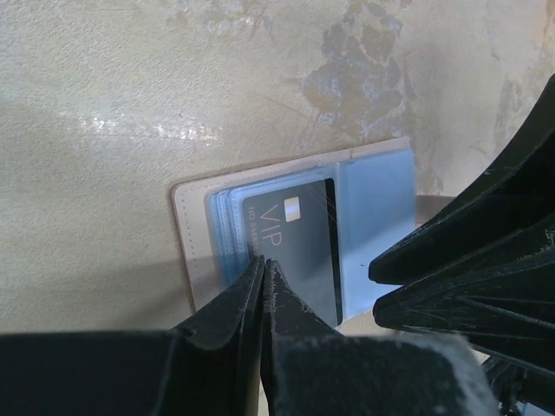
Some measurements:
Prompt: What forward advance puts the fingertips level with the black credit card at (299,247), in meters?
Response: Approx. 0.018 m.

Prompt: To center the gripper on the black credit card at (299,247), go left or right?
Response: Right.

